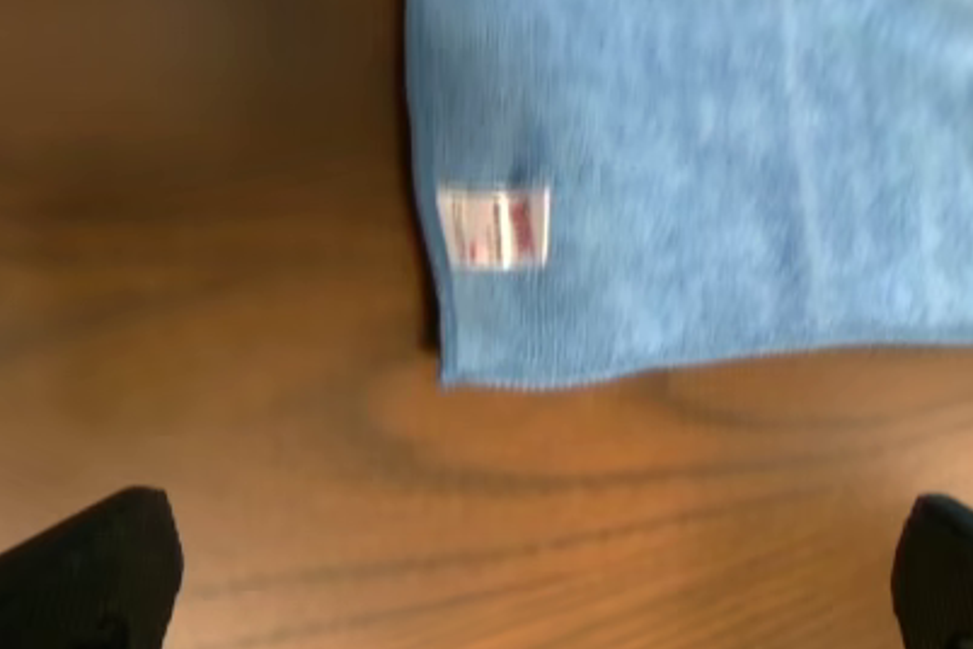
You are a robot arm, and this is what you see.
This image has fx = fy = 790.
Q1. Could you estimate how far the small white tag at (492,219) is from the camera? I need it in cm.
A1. 21.8 centimeters

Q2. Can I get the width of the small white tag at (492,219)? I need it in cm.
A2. 2.2 centimeters

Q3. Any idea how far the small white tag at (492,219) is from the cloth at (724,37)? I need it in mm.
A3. 109 millimeters

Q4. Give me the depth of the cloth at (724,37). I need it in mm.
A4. 265 millimeters

